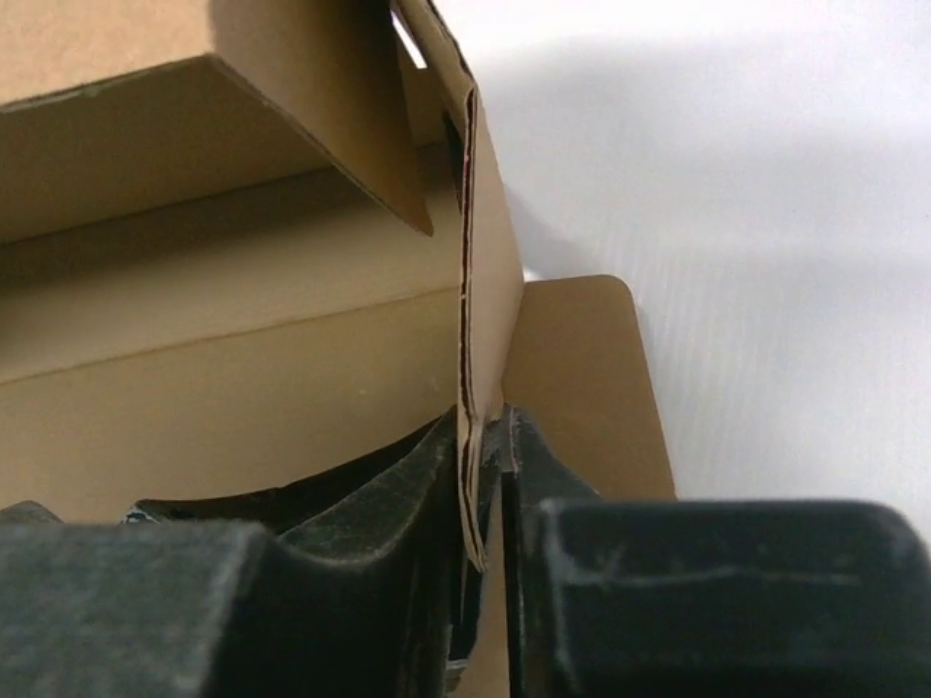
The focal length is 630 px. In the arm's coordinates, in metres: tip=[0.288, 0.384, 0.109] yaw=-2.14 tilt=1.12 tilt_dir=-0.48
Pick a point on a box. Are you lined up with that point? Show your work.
Box: at (208, 291)
Where the gripper would land, going straight down: (544, 455)
Error right in the image ≈ -0.133 m
Error up in the image ≈ 0.065 m
Image right, in the arm's axes = (cos(yaw), sin(yaw)) = (cos(-2.14), sin(-2.14)) = (-0.539, -0.842)
Image up, in the arm's axes = (-sin(yaw), cos(yaw)) = (0.842, -0.539)
Move = error right × image right + error up × image up = -0.133 × (-0.539, -0.842) + 0.065 × (0.842, -0.539) = (0.126, 0.077) m
Goal = tip + move = (0.288, 0.384) + (0.126, 0.077) = (0.414, 0.461) m
Length of the move = √(0.126² + 0.077²) = 0.148 m
Lined up (within 0.02 m)? 0.148 ≥ 0.02, so no
